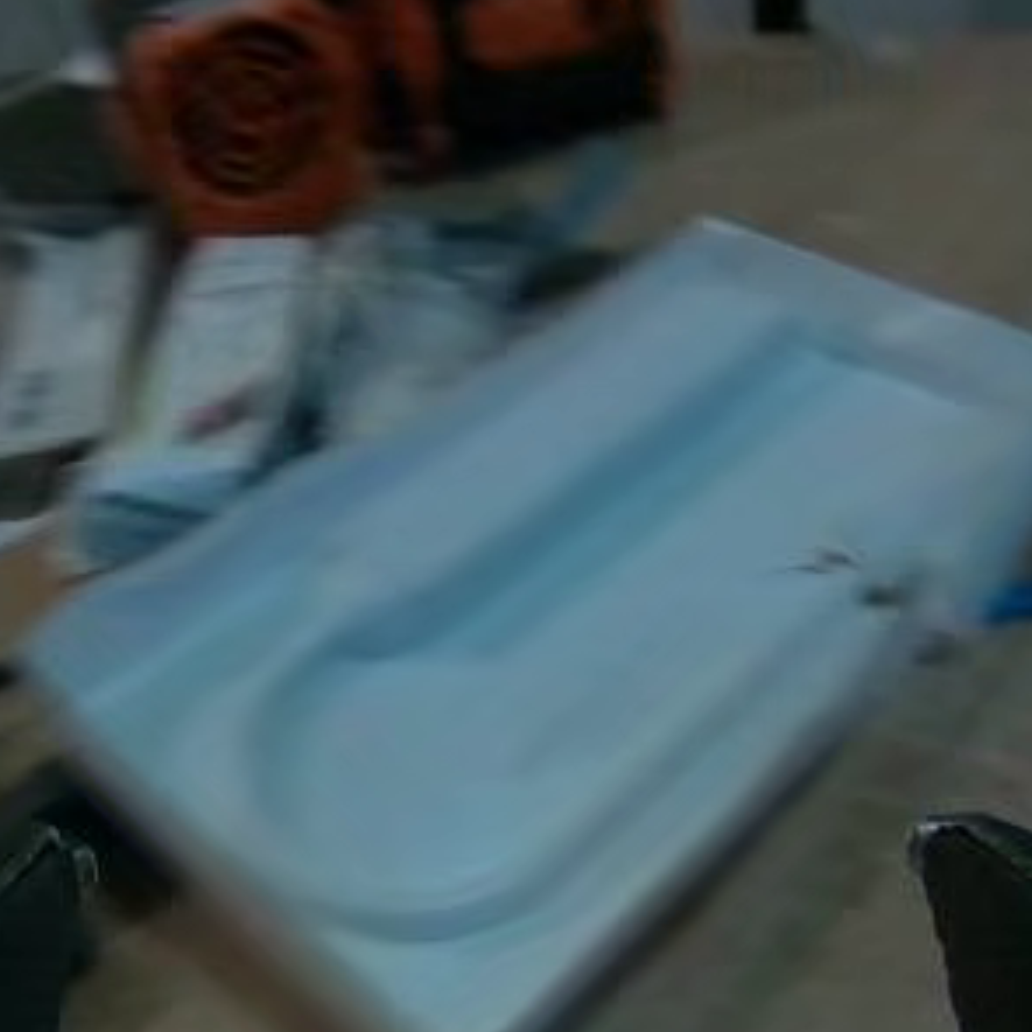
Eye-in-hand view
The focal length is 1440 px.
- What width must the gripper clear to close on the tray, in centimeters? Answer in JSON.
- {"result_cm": 10.1}
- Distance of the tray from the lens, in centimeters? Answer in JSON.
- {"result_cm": 25.6}
